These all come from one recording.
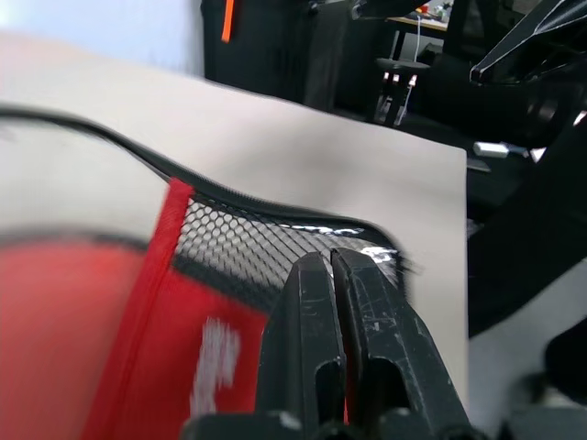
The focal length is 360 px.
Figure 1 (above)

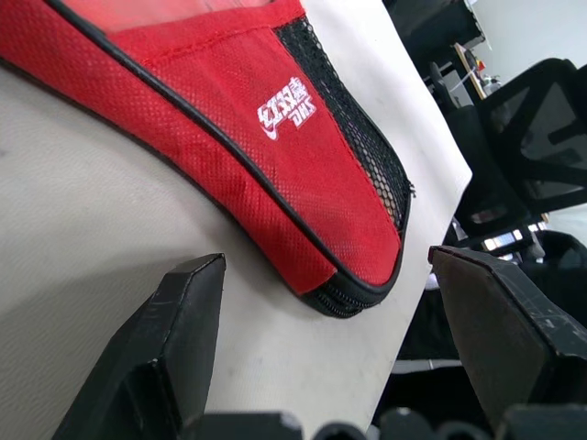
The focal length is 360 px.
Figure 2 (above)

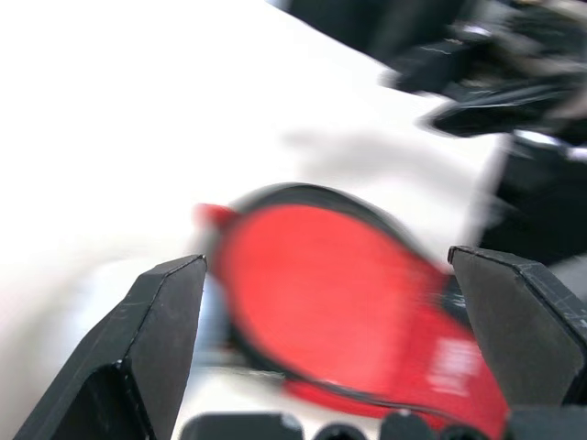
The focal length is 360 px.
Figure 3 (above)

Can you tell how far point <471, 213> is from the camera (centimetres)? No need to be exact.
Approx. 40 centimetres
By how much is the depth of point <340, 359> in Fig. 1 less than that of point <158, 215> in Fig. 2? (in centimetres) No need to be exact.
4 centimetres
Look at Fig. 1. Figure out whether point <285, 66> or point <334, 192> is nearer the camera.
Point <334, 192>
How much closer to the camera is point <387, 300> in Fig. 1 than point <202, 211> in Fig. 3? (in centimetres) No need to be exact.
21 centimetres
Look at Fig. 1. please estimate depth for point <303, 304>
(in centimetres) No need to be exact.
Approx. 7 centimetres
